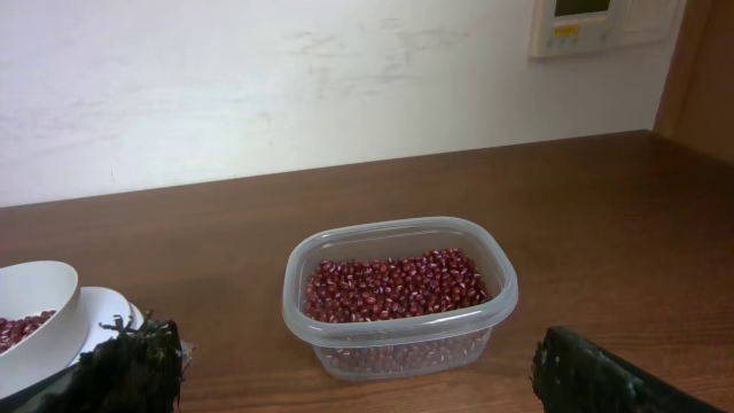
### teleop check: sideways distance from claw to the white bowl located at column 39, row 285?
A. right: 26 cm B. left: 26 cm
B.

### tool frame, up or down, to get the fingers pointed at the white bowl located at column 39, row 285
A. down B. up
A.

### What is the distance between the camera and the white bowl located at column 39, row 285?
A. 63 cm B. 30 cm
B.

